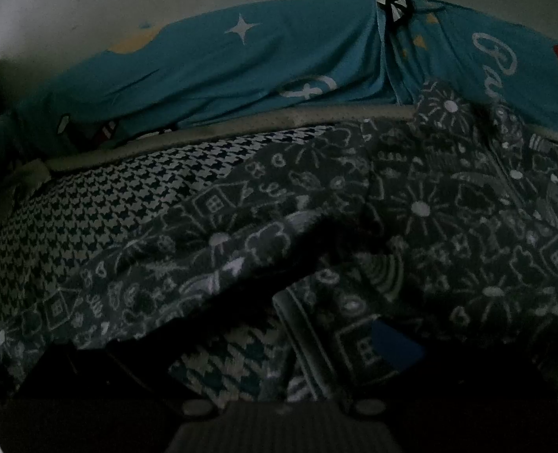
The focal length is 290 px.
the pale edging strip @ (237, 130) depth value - 38 cm
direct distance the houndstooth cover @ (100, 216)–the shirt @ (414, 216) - 33 cm
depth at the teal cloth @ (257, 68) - 36 cm
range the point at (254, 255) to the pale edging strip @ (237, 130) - 25 cm
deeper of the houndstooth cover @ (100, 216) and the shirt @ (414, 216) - the houndstooth cover
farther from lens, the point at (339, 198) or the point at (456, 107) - the point at (456, 107)
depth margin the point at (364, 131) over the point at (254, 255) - 10 cm
